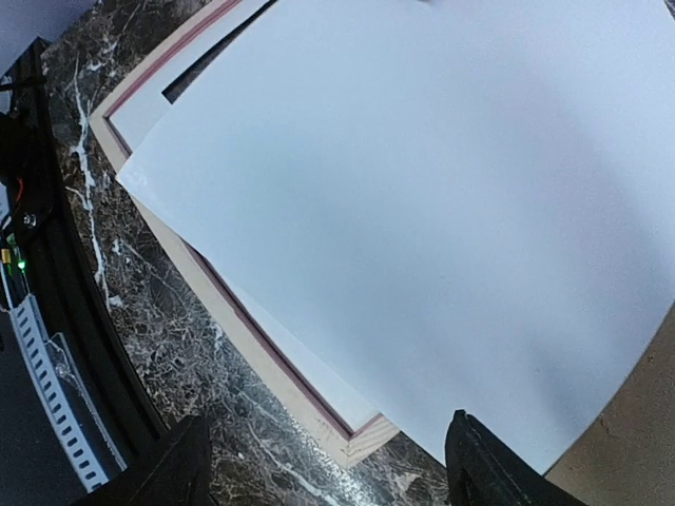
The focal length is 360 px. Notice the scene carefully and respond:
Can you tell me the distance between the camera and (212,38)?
252 millimetres

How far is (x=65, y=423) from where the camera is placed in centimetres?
23.0

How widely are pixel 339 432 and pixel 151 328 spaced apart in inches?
5.77

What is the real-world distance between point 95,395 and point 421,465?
24.4 centimetres

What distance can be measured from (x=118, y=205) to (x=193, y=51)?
14.0cm

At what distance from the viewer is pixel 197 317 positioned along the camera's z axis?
22.6 centimetres

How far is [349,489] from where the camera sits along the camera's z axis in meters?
0.20

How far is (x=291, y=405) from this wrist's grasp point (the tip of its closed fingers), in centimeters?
10.3

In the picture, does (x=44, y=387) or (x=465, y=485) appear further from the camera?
(x=44, y=387)

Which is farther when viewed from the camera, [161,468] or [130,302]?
[130,302]

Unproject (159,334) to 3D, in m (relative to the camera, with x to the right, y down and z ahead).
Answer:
(-0.117, 0.056, 0.229)

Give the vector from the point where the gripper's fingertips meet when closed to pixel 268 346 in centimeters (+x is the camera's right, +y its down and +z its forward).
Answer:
(-3.5, 0.2, 11.0)

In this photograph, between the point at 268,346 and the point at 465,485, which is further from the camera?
the point at 268,346

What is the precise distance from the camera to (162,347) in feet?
0.75

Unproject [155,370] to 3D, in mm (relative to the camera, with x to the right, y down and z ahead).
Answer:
(-122, 82, 226)

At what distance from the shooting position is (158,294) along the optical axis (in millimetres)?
234

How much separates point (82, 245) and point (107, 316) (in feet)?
0.22

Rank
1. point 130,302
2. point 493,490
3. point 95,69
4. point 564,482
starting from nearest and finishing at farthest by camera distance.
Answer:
point 493,490 < point 564,482 < point 130,302 < point 95,69

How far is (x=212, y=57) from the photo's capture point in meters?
0.25

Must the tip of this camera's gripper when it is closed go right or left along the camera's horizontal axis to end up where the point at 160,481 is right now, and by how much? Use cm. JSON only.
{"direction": "left", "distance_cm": 3.9}

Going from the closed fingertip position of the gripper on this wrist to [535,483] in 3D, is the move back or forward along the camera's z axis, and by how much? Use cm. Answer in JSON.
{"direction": "back", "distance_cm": 4.3}

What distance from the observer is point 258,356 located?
7.75 inches

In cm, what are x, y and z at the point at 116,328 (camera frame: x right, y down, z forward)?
(-15.9, 5.6, 23.6)

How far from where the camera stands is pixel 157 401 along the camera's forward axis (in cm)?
22.3

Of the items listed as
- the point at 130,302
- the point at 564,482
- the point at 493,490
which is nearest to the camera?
the point at 493,490

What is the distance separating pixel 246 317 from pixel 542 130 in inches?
7.62

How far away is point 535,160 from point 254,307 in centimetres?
17.5
